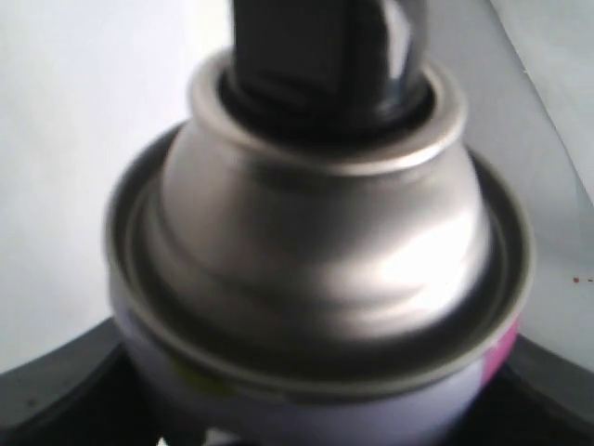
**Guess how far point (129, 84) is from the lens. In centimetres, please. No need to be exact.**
20 cm

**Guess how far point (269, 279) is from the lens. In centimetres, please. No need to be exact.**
7 cm

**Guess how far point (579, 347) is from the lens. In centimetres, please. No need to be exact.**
77 cm

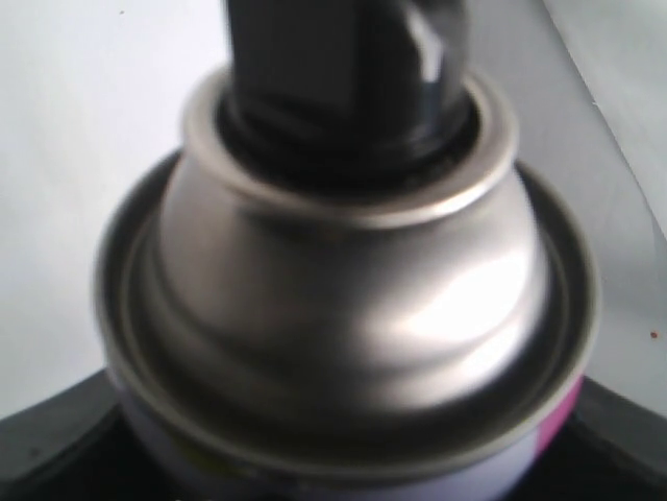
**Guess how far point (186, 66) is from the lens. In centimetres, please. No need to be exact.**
21 cm

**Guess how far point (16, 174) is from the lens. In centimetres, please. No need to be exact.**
16 cm

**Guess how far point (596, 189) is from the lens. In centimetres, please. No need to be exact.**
71 cm

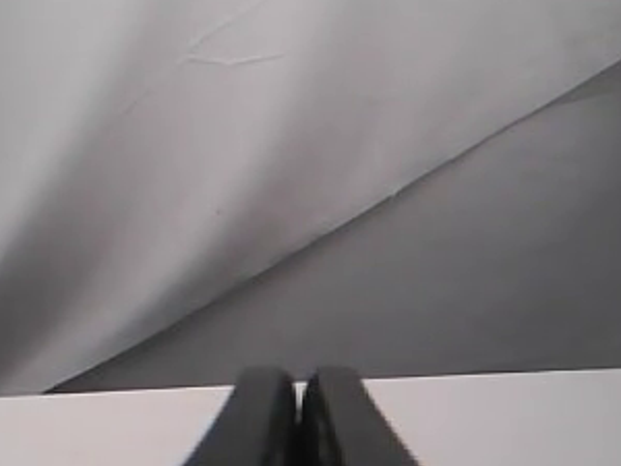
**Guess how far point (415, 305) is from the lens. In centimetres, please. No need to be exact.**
103 cm

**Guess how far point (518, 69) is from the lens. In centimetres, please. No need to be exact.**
92 cm

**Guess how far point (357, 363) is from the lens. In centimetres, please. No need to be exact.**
108 cm

